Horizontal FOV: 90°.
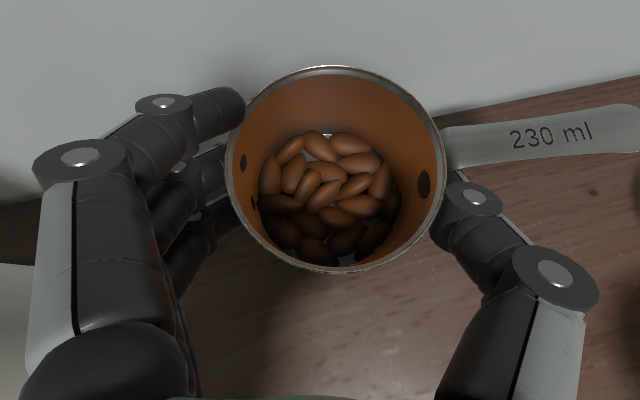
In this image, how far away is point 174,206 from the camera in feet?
0.329

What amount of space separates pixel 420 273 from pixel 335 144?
3.89 inches

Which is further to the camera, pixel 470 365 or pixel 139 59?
pixel 139 59

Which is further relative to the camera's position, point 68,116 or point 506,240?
point 68,116

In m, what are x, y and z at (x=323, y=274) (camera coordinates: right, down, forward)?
(0.002, 0.046, 0.201)

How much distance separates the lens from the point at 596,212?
8.31 inches

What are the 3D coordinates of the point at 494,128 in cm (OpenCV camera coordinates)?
(6.6, -2.7, 12.3)

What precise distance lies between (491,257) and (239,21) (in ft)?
0.393

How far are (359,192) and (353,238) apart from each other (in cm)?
2.2

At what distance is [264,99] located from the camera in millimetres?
125

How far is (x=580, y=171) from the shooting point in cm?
21.9

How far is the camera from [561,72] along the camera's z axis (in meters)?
0.215

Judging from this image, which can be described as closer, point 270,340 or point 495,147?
point 495,147

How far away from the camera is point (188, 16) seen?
116 millimetres

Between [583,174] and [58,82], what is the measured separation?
0.979 ft

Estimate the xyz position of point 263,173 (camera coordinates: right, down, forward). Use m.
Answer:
(-0.027, -0.013, 0.155)

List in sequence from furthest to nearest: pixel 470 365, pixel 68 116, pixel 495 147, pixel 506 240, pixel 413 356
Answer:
1. pixel 413 356
2. pixel 68 116
3. pixel 495 147
4. pixel 506 240
5. pixel 470 365

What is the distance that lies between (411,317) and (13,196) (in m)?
0.265

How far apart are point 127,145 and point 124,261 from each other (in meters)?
0.039

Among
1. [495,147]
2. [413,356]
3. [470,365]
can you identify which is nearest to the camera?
[470,365]

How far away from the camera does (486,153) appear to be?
4.71 inches

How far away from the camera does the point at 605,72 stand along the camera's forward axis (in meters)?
0.230

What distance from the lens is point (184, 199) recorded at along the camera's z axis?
10.6cm
